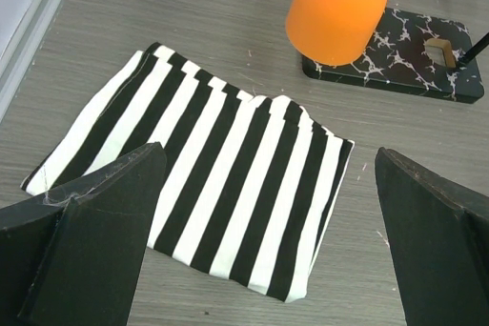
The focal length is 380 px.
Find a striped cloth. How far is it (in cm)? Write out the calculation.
Pixel: (256, 170)
Edges: (79, 115), (328, 219)
Size in the image = √((328 - 79)² + (219 - 115)²) = 270 px
Real size ≈ 28.6 cm
Distance from the camera = focal length · real size / size in the image = 380 · 28.6 / 270 = 40.3 cm
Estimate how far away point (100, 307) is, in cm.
9.6
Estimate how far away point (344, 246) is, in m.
0.40
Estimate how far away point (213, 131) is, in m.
0.42
